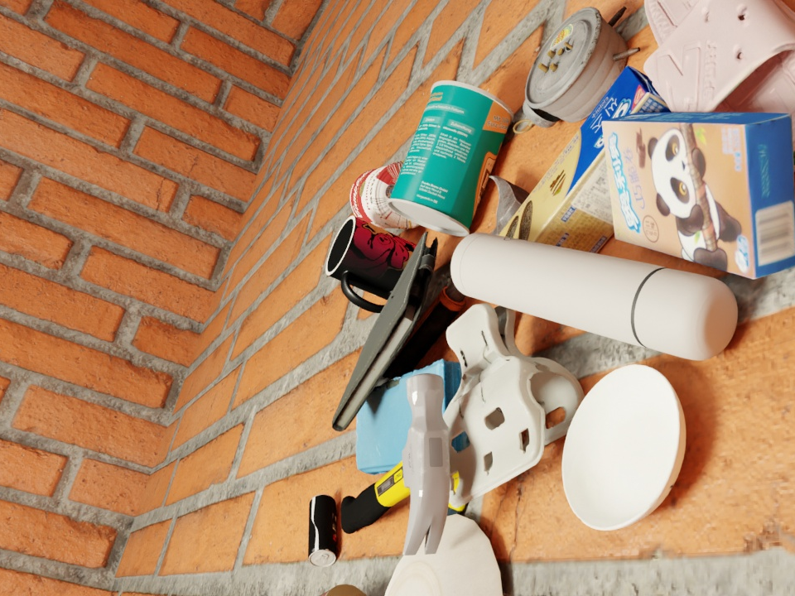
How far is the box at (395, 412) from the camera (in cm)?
74.2
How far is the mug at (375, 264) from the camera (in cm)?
95.7
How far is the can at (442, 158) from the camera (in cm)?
85.6
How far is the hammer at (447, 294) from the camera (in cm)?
81.3
